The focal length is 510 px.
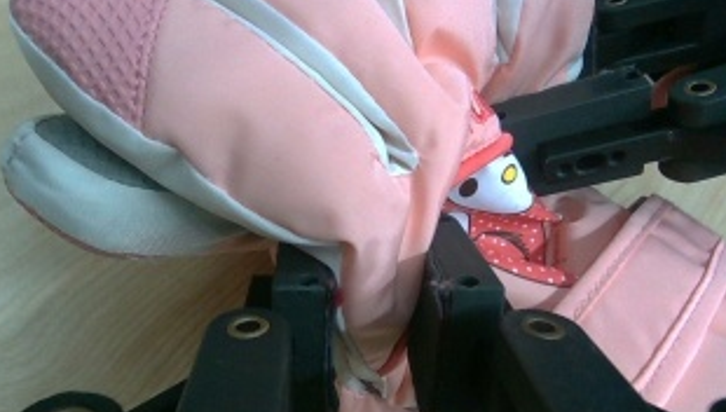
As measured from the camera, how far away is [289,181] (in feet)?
0.24

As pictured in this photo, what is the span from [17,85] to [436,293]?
150mm

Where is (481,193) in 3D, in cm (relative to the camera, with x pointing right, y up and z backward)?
(2.2, 0.2, -9.8)

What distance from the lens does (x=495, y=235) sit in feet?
0.33

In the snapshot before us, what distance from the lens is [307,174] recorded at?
73mm

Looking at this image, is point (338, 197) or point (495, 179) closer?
point (338, 197)

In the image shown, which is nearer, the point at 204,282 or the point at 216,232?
the point at 216,232

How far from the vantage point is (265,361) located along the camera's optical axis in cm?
6.2

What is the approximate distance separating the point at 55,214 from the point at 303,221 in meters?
0.04

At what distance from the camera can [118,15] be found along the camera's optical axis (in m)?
0.06

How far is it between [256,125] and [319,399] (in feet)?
0.15

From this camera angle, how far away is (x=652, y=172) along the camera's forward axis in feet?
0.98

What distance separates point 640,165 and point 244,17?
0.07m

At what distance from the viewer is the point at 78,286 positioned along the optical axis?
0.14 metres

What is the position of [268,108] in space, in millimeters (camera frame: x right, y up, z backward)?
(-13, 13, -70)

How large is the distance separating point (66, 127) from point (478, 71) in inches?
2.64

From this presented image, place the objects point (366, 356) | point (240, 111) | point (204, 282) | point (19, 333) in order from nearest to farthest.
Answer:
point (240, 111) → point (366, 356) → point (19, 333) → point (204, 282)

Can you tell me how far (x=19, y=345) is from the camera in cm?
12.2

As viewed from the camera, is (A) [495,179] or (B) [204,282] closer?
(A) [495,179]

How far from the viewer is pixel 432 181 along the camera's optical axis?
8.4cm

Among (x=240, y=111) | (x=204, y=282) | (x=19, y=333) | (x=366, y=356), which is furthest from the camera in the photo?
(x=204, y=282)

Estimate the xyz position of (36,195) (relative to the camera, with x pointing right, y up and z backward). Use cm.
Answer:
(-4.9, 0.2, -7.2)
